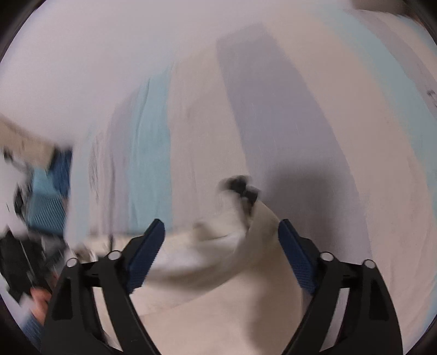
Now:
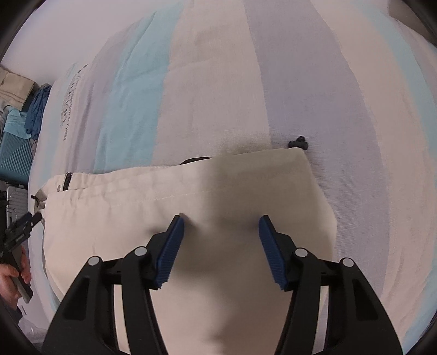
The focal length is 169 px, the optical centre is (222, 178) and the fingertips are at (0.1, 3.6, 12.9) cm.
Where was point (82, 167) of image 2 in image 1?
[118, 227]
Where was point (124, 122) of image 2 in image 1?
[146, 191]
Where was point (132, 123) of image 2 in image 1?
[152, 191]
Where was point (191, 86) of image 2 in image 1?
[190, 160]
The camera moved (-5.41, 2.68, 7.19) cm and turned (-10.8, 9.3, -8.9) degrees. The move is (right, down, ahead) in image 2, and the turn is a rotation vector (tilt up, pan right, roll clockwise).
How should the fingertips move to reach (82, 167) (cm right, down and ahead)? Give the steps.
Match in image 1: (118, 227)
Lens distortion: too large to triangulate
Depth ~ 20.6 cm
Right of the camera ~ -23.1 cm
Down from the camera ~ -1.7 cm
Offset = (right, down, depth) - fingertips = (-23.1, -1.7, 20.6) - (0.1, 3.6, 12.9) = (-23.2, -5.3, 7.7) cm
If I closed now, would that point be between the fingertips? no
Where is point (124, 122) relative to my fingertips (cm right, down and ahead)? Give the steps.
Match in image 1: (146, 191)
Lens distortion: too large to triangulate
Depth ~ 21.1 cm
Right of the camera ~ -14.5 cm
Down from the camera ~ -8.3 cm
Offset = (right, down, depth) - fingertips = (-14.5, -8.3, 21.1) - (0.1, 3.6, 12.9) = (-14.6, -11.9, 8.2) cm
If I closed now, would that point be between the fingertips? no
